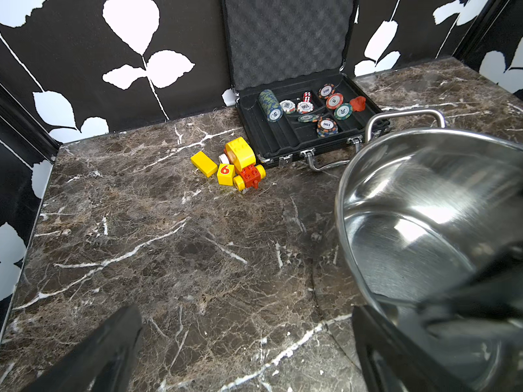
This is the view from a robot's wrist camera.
1. Is the handle near (441, 124) left or right of the gripper, and by how much? No need to be exact.
Right by 0.25m.
2. How far ahead along the tool axis is the handle near (441, 124) from the TCP? No need to be exact.
Approx. 0.22m.
3. Looking at this photo, what's the depth of the yellow block near (201, 161)? No need to be exact.
Approx. 0.46m.
4. Does reaching the yellow block near (201, 161) mean moving the hand left or right?
Left.
